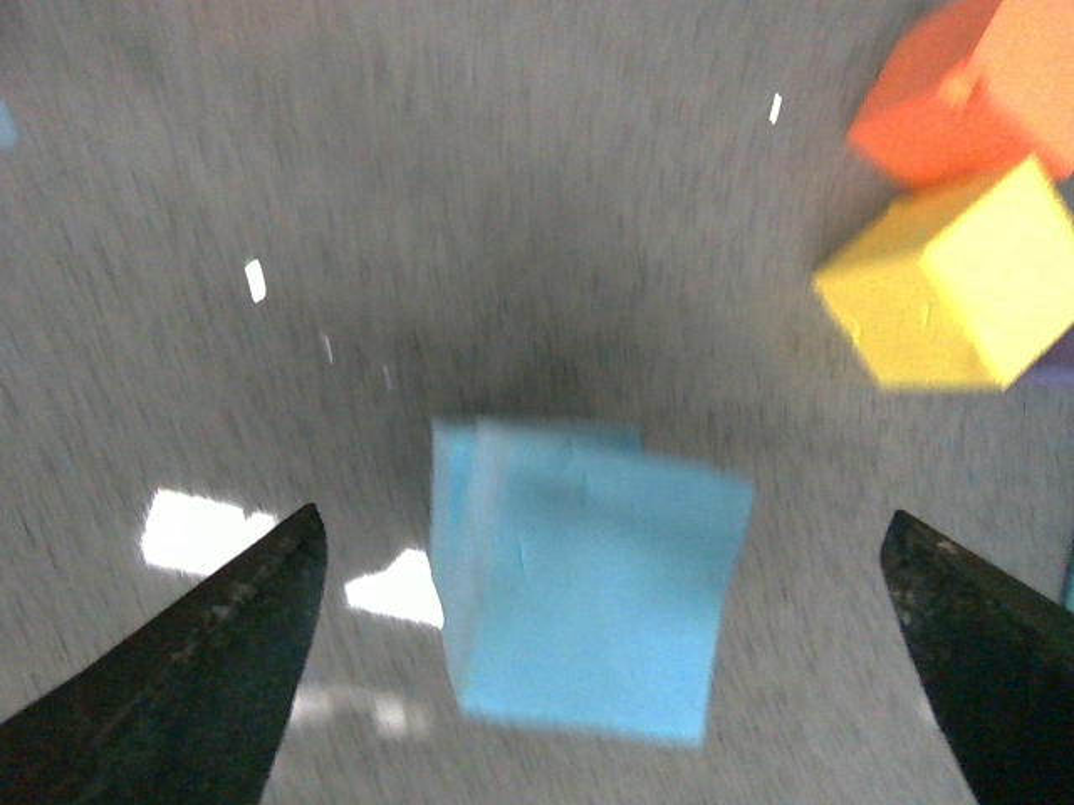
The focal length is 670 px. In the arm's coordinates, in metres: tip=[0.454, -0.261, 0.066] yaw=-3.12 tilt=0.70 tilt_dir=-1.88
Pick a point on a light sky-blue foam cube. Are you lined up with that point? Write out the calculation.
Light sky-blue foam cube: pixel (591, 560)
Going straight down, the gripper lands at: (541, 524)
Offset right in the picture ≈ 0.010 m
Offset up in the picture ≈ -0.007 m
Picture right, in the arm's axes = (cos(yaw), sin(yaw)) = (cos(-3.12), sin(-3.12)) = (-1.000, -0.022)
Picture up, in the arm's axes = (-sin(yaw), cos(yaw)) = (0.022, -1.000)
Move = offset right * picture right + offset up * picture up = 0.010 * (-1.000, -0.022) + (-0.007) * (0.022, -1.000) = (-0.010, 0.007) m
Target = tip + move = (0.454, -0.261) + (-0.010, 0.007) = (0.444, -0.254) m
Distance to move = sqrt((-0.010)^2 + 0.007^2) = 0.012 m
Lined up (within 0.02 m)? 0.012 < 0.02, so yes
